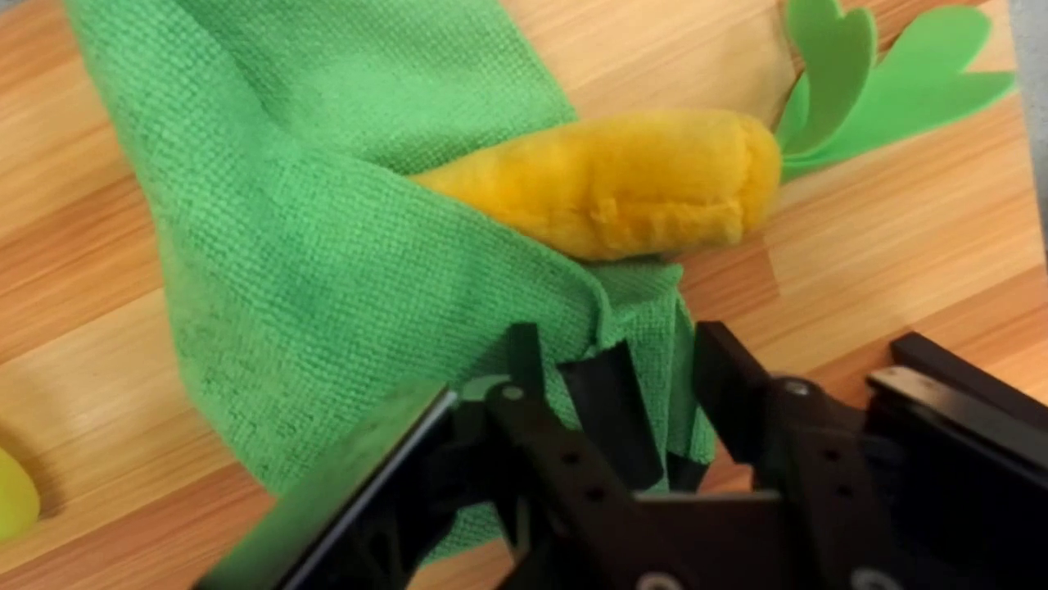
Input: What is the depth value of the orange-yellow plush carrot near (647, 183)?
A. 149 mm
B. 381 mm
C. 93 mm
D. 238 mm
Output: A. 149 mm
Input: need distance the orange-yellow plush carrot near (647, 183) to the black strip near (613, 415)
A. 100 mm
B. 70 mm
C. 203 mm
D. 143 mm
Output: B. 70 mm
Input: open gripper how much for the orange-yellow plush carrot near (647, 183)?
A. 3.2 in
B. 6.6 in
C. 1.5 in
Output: C. 1.5 in
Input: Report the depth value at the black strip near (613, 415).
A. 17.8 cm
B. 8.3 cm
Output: A. 17.8 cm
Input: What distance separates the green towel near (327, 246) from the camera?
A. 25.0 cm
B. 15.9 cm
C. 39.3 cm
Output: B. 15.9 cm
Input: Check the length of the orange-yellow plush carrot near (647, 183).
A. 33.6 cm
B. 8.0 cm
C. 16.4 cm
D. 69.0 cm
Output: B. 8.0 cm
